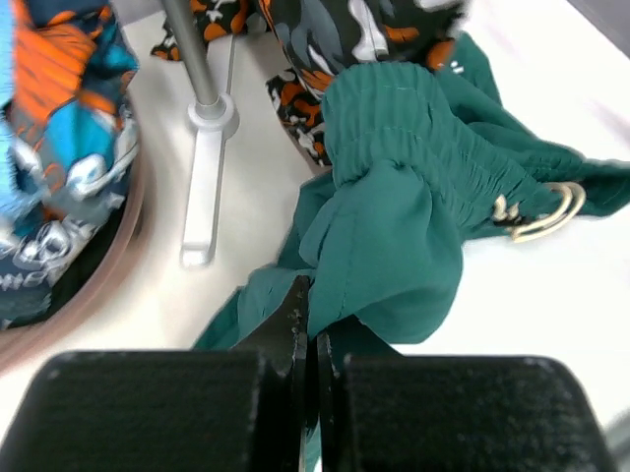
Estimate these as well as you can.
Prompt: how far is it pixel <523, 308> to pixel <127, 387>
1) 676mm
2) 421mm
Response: 2

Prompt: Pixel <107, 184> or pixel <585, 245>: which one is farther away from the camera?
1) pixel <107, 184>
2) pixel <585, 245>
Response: 2

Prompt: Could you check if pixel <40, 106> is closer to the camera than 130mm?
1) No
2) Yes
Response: 1

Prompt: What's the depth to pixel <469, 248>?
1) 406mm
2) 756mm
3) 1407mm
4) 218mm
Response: 1

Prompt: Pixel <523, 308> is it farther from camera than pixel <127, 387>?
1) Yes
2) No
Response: 1

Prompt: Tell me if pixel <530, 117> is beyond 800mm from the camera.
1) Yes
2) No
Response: 2

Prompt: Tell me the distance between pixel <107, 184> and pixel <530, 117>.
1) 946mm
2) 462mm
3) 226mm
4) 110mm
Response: 2

